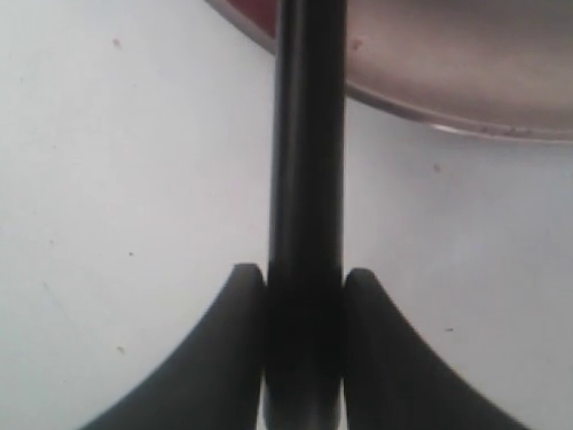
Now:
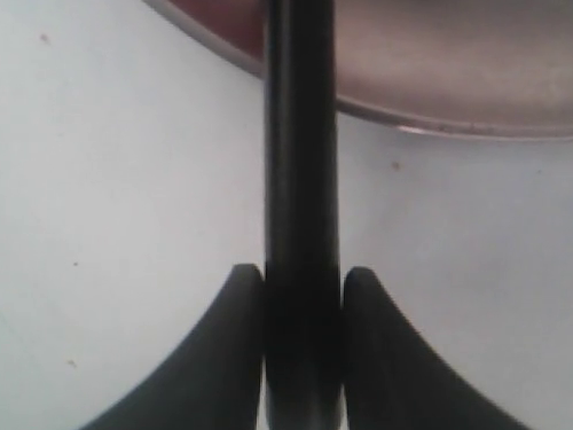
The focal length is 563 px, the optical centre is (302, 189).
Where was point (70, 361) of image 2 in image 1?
[119, 348]
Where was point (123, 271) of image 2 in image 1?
[174, 261]
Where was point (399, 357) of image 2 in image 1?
on the gripper
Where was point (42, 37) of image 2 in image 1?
[112, 39]
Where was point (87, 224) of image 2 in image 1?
[143, 215]
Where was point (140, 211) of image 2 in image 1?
[194, 204]
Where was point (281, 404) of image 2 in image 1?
on the gripper
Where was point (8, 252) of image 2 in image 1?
[67, 241]
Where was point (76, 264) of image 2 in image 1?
[130, 253]
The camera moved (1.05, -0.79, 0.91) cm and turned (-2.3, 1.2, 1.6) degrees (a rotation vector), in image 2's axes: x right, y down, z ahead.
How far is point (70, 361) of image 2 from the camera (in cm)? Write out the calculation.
Match in image 1: (119, 348)
Lens distortion: small
With the camera's turn undone = (119, 348) rotated by (2.3, -1.2, -1.6) degrees = (112, 330)
Disparity in x = 112 - 70 = 42 px
Pixels from centre = 112 - 302 = -190 px
Depth = (focal length * move right - pixels from centre * move ahead) / disparity = (563 * 1.05 - (-190) * 0.91) / 42 = (591.15 - (-172.9)) / 42 = 764.05 / 42 = 18.2 cm
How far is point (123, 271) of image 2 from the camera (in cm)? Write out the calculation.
Match in image 1: (174, 261)
Lens distortion: small
With the camera's turn undone = (174, 261) rotated by (2.3, -1.2, -1.6) degrees = (164, 242)
Disparity in x = 164 - 123 = 41 px
Pixels from centre = 164 - 302 = -138 px
Depth = (focal length * move right - pixels from centre * move ahead) / disparity = (563 * 1.05 - (-138) * 0.91) / 41 = (591.15 - (-125.58)) / 41 = 716.73 / 41 = 17.5 cm
